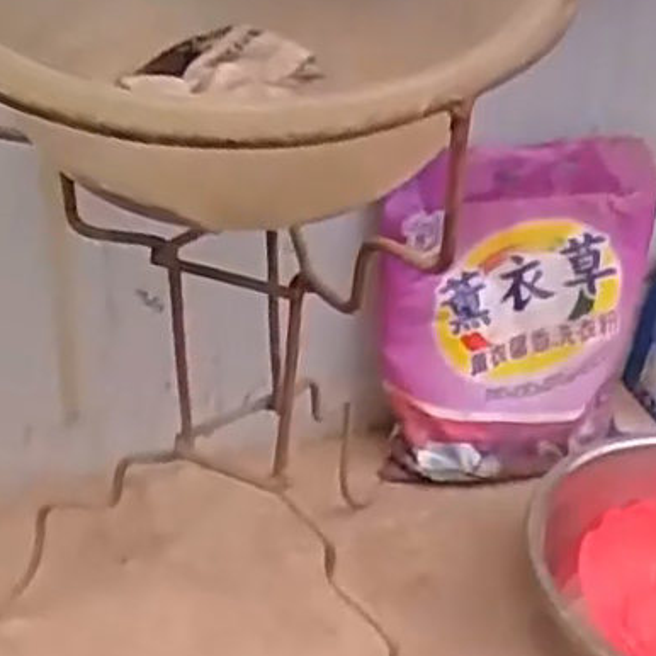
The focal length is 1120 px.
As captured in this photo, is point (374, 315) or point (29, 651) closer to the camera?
point (29, 651)

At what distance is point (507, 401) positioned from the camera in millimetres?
1113

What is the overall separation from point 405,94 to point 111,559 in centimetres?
65.6

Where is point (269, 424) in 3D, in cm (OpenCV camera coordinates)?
(-4.7, 7.7, 89.3)

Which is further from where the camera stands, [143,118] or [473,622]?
[473,622]

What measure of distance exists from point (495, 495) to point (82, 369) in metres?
0.441

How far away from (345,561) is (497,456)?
0.208 m

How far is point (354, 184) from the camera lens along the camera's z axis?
0.572 m

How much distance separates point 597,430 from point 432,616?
291mm

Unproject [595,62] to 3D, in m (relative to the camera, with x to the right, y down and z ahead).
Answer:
(0.244, -0.242, 1.053)

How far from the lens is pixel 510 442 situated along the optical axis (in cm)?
112.8

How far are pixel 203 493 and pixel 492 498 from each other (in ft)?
0.984

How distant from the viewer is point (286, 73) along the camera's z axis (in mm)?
720

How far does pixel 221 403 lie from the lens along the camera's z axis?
1.179m

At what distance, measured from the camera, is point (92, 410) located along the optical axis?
1072mm

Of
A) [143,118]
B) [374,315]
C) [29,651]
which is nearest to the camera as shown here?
[143,118]

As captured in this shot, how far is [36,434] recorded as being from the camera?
1066 mm

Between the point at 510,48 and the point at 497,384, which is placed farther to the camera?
the point at 497,384

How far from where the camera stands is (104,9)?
75.5 centimetres

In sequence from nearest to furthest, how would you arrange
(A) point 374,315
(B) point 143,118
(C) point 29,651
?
(B) point 143,118 → (C) point 29,651 → (A) point 374,315

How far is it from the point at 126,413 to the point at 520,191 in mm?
432

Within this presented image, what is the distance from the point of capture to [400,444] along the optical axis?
116.6 centimetres

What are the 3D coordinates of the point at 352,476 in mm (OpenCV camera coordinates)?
(25, 155, 1161)
